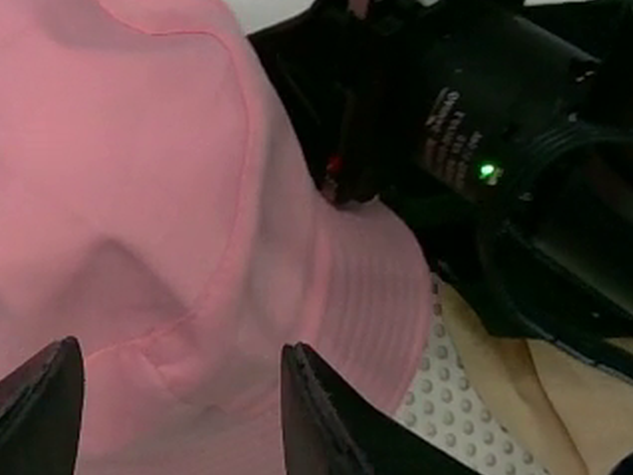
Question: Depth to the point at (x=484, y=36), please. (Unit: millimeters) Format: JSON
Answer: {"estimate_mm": 249}

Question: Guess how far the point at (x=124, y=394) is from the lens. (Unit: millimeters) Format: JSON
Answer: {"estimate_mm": 205}

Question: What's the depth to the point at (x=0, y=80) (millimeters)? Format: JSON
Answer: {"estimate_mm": 186}

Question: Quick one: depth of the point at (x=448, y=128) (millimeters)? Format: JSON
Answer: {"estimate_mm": 250}

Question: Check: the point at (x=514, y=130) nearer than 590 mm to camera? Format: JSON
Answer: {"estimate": true}

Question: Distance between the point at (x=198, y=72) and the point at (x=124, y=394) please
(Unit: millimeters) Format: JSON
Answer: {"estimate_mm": 88}

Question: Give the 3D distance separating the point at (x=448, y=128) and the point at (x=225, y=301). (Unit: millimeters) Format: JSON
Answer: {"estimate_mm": 95}

